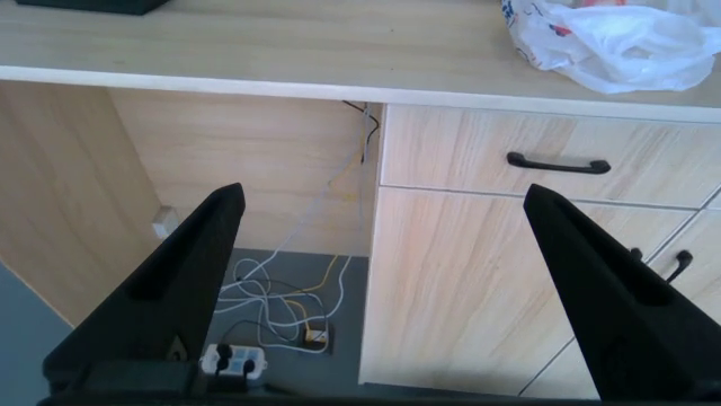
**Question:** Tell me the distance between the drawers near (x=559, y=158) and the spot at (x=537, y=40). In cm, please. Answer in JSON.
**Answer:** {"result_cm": 15}

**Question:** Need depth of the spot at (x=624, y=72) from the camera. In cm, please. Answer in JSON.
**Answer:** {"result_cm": 40}

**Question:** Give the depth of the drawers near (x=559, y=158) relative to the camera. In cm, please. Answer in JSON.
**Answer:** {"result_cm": 47}

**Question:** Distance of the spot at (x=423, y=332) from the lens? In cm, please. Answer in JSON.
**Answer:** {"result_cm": 81}

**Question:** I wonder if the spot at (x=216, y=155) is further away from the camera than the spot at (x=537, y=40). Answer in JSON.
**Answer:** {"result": true}

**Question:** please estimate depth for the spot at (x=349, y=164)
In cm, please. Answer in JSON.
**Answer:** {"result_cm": 109}

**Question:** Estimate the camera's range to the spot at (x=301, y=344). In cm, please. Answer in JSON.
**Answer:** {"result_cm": 116}

